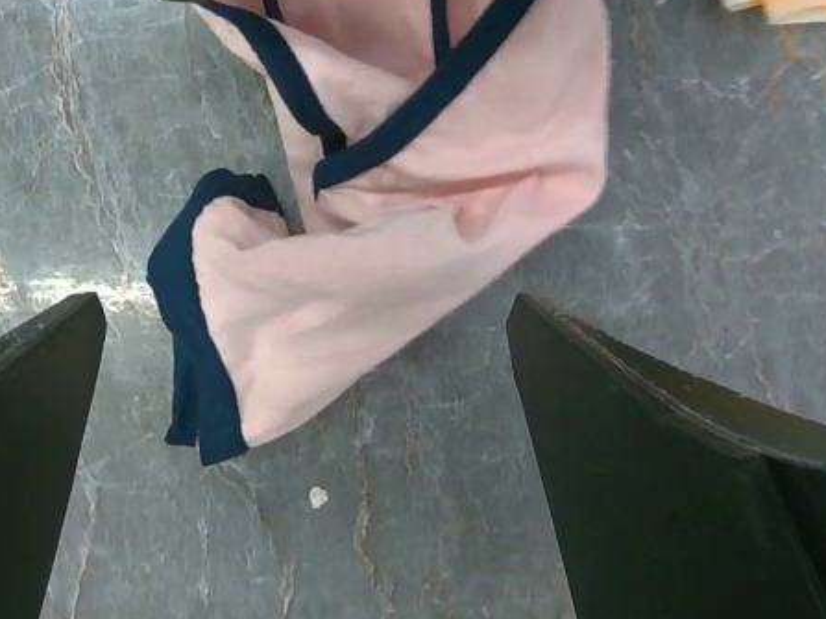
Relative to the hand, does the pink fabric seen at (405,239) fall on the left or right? Right
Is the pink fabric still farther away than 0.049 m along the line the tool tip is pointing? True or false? False
